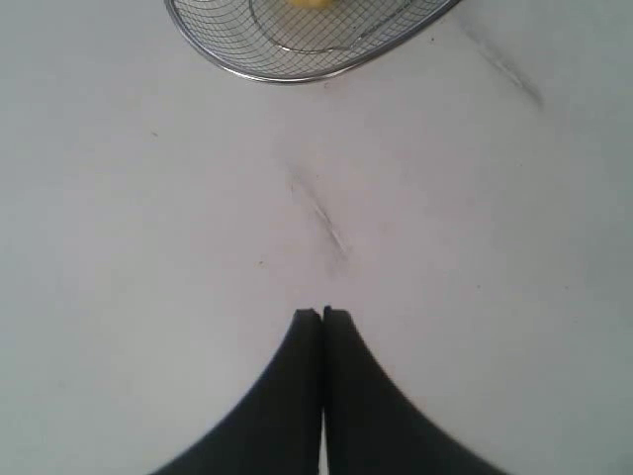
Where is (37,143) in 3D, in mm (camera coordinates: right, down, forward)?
(-238, -61, 421)

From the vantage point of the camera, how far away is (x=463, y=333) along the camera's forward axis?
334 mm

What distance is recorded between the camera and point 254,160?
1.266 ft

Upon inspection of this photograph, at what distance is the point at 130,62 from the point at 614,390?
0.440 m

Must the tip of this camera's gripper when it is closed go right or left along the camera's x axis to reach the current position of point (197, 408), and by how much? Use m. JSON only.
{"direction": "left", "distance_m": 0.086}

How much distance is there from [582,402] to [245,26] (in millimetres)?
365

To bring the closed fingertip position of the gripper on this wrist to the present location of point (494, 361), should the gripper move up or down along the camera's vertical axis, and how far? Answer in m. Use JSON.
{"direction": "down", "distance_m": 0.066}

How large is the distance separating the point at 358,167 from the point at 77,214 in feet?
0.760

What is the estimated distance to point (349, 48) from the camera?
38.5 cm

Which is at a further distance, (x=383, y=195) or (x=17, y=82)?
(x=17, y=82)

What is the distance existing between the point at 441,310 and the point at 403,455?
0.948ft

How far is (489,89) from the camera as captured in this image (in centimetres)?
36.8

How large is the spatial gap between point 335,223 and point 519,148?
0.470 ft

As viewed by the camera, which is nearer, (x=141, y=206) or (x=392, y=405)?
(x=392, y=405)

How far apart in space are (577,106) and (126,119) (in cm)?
35.2

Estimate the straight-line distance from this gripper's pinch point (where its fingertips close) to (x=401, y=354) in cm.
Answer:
23.4

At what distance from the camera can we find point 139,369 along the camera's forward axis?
1.197 ft

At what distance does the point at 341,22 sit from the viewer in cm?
38.9

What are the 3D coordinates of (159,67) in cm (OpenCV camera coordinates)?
(-13.2, -12.6, 41.8)

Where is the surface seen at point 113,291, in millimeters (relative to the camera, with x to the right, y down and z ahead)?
(-157, 59, 381)

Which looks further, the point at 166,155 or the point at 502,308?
the point at 166,155

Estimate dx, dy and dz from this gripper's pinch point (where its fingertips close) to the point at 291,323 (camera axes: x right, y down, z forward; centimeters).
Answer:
(-1.9, 4.6, 23.5)

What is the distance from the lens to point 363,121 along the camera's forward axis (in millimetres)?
378

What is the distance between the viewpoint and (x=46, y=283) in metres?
0.392

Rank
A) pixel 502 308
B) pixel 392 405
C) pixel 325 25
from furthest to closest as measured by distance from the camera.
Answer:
pixel 325 25
pixel 502 308
pixel 392 405

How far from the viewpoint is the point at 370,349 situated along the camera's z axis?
1.122ft

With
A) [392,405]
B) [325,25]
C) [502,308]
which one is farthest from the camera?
[325,25]
